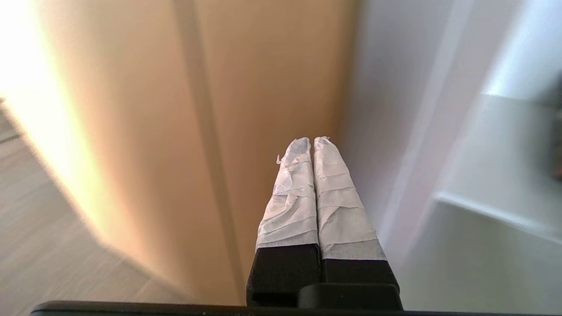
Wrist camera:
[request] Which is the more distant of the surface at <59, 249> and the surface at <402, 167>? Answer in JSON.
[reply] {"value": "surface at <59, 249>"}
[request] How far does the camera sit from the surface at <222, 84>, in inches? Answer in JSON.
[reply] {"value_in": 13.2}
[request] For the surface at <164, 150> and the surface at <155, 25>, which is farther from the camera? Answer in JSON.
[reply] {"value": "surface at <164, 150>"}
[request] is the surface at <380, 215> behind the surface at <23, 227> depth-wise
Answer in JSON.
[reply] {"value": false}
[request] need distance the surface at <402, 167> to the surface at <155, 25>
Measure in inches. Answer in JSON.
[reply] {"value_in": 14.8}
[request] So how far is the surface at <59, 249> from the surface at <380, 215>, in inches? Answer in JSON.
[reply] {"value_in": 48.9}
